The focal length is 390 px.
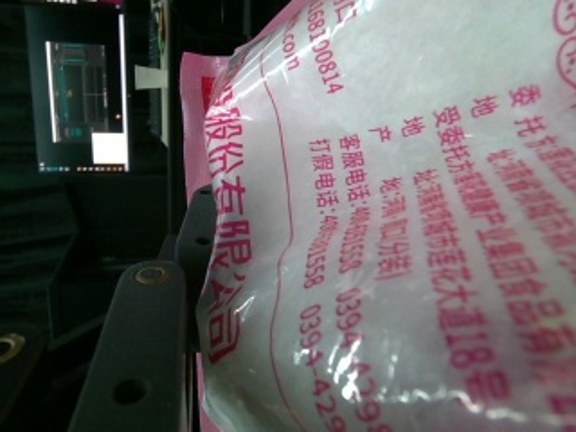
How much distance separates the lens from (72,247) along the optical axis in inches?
67.73

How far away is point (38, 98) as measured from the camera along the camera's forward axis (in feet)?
5.193

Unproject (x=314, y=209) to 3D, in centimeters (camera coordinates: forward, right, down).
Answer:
(9.8, 0.6, -0.2)

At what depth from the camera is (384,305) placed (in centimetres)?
7.0

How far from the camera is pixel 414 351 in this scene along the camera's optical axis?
64 millimetres

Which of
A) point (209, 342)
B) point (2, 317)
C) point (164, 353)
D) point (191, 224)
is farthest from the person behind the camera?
point (2, 317)

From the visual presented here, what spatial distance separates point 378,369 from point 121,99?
1809mm

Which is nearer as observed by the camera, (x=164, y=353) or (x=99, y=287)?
(x=164, y=353)

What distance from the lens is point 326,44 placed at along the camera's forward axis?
9.7 cm

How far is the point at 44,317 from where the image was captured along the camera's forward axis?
78.18 inches

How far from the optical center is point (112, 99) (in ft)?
5.333

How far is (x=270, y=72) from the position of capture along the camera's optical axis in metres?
0.107

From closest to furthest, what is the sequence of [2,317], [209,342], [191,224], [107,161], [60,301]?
[209,342]
[191,224]
[60,301]
[107,161]
[2,317]

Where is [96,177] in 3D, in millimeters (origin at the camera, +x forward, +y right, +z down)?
(1704, -871, -176)

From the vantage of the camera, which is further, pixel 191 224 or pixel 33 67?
pixel 33 67

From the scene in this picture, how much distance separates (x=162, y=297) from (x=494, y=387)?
0.188 feet

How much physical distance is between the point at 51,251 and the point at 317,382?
2.234 meters

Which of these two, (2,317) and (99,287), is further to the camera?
(2,317)

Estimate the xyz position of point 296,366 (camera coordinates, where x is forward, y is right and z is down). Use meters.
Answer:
(0.072, 0.001, 0.028)

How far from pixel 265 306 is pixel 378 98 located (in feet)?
0.186

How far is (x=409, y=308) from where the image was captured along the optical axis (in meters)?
0.068

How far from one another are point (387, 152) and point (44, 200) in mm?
2173
